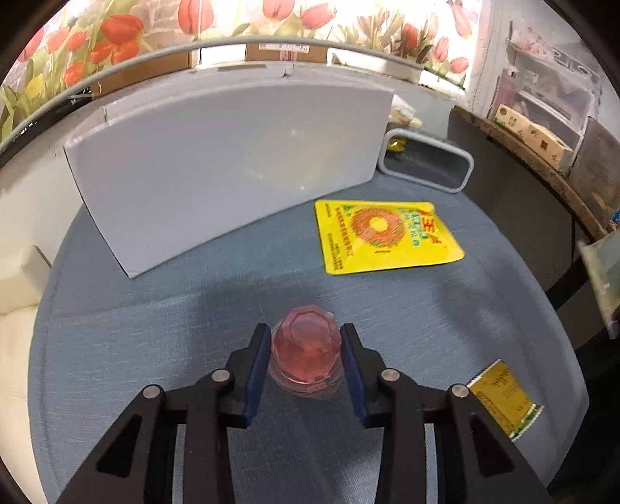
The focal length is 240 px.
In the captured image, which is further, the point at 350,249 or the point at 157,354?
the point at 350,249

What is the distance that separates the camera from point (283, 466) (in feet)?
0.306

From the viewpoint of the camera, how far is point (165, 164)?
0.392 ft

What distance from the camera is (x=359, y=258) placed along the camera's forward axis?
0.181 metres

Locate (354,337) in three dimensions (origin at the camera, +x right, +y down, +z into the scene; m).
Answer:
(0.022, 0.032, 0.105)

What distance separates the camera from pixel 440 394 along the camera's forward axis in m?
0.068

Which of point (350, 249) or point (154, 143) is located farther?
point (350, 249)

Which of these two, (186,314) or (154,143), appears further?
(186,314)

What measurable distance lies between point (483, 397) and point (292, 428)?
0.417ft

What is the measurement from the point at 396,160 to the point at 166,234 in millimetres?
300

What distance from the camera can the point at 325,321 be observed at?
0.381 feet

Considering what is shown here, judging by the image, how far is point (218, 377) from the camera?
2.95 inches

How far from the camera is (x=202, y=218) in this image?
16.9 cm

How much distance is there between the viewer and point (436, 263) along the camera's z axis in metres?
0.180

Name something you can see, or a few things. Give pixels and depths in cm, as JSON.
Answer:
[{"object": "blue table", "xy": [155, 330], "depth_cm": 13.4}, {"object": "pink jelly cup", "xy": [306, 355], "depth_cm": 10.9}]

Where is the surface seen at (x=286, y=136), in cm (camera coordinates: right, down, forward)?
(-1.5, -10.1, 16.2)

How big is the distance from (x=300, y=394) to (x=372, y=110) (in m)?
0.245
